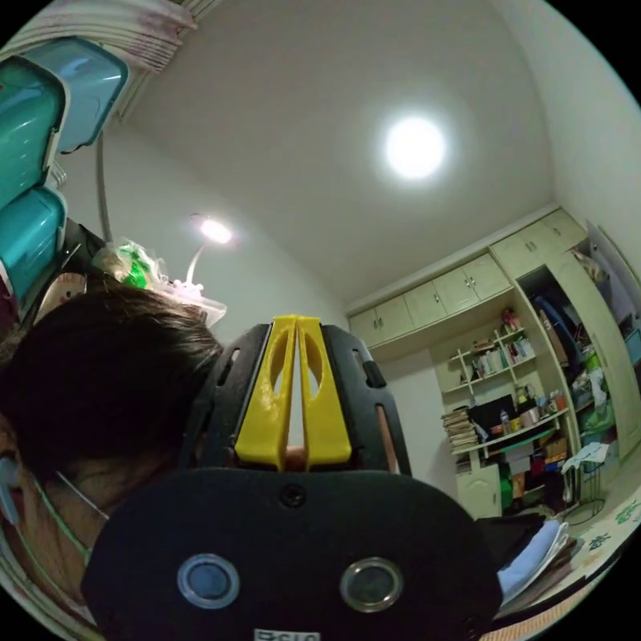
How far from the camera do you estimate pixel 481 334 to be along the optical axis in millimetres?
3866

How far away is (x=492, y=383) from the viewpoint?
3.385 meters

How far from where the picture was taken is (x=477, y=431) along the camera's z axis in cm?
282.9

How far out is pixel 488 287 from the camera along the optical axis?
3416mm

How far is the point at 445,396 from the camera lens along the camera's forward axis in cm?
384.7

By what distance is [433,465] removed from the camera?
10.918 feet

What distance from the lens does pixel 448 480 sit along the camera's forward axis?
3038mm

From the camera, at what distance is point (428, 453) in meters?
3.505
